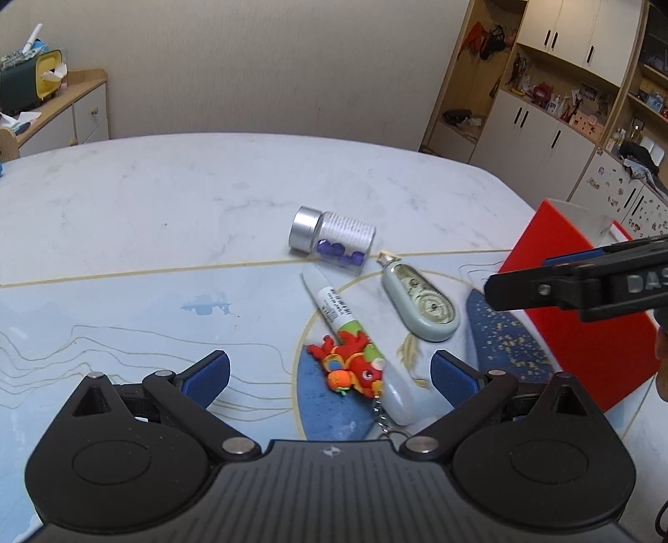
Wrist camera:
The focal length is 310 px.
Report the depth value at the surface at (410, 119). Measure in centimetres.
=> Maybe 118 centimetres.
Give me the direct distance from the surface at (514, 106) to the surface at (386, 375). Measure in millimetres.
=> roughly 2553 millimetres
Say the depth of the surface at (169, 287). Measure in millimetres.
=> Roughly 218 millimetres.
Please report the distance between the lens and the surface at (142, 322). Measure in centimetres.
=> Roughly 19 centimetres from the viewpoint.
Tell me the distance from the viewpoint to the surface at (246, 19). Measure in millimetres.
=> Maybe 718 millimetres.
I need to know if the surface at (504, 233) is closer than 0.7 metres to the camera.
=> yes
